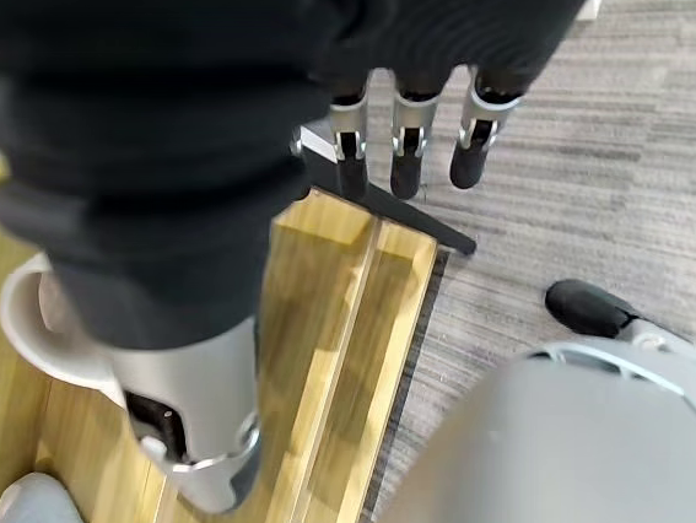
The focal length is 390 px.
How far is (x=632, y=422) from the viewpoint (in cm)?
11.7

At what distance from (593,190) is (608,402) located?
0.49m

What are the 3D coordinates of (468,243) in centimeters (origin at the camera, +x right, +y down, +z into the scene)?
(17.8, -2.6, 58.0)

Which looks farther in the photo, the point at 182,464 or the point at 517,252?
the point at 517,252

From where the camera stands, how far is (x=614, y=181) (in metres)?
0.52

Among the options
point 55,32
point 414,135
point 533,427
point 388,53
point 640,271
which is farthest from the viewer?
point 640,271

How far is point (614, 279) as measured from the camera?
506 millimetres

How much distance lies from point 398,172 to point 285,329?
0.909 ft

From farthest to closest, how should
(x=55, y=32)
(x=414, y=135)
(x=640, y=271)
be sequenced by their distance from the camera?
(x=640, y=271), (x=414, y=135), (x=55, y=32)

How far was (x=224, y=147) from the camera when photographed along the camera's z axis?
0.04m

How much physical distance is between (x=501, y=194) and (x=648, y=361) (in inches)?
19.26

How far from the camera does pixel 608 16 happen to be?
1.773 feet

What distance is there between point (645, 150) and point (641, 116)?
4.5cm

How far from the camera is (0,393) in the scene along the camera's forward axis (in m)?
0.31

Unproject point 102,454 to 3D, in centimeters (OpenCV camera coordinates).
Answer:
(-18.3, 14.4, 27.6)

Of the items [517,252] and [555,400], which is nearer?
[555,400]

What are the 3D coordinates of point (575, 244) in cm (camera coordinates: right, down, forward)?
(30.3, -2.2, 53.1)

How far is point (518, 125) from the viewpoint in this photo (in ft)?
1.91

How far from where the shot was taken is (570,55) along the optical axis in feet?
1.83

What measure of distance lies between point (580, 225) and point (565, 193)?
4.8cm

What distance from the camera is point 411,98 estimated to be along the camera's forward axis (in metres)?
0.14

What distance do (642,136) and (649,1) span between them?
18.0 centimetres

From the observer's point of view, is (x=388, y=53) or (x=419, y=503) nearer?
(x=388, y=53)
